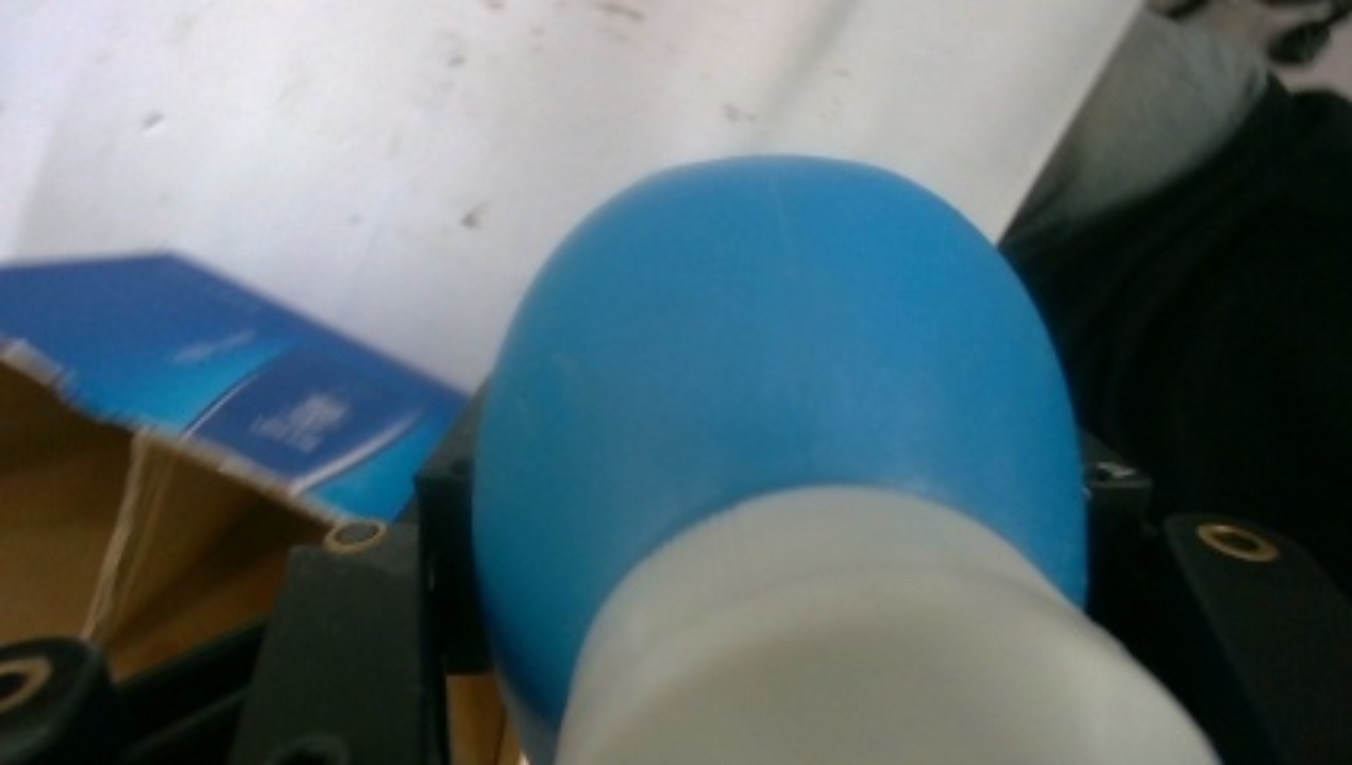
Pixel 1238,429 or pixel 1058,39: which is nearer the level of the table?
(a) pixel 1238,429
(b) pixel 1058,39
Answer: b
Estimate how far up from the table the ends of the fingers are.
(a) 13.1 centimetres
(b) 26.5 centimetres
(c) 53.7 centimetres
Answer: b
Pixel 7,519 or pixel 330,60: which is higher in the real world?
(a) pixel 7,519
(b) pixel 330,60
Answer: a
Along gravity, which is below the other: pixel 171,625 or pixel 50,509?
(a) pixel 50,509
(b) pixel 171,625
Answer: a
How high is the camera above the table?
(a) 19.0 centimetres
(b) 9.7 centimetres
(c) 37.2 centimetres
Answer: c
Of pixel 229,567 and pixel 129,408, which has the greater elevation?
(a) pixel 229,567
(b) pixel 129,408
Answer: b
